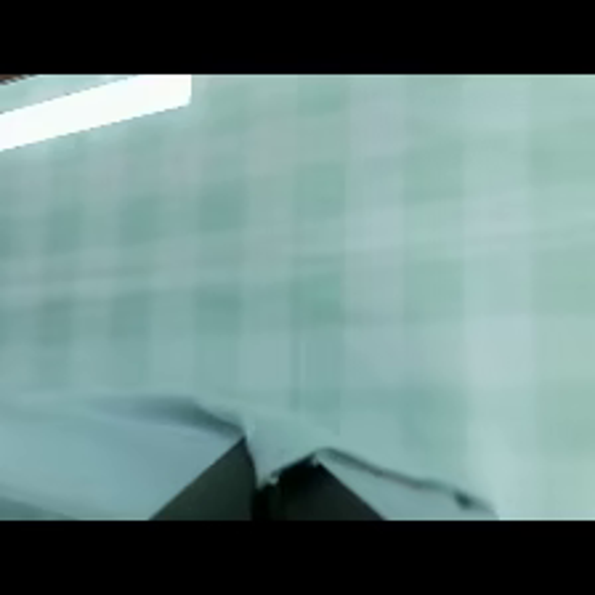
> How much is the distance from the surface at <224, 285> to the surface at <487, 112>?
217 millimeters
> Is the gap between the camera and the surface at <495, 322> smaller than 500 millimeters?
yes
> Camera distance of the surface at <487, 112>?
401 millimeters
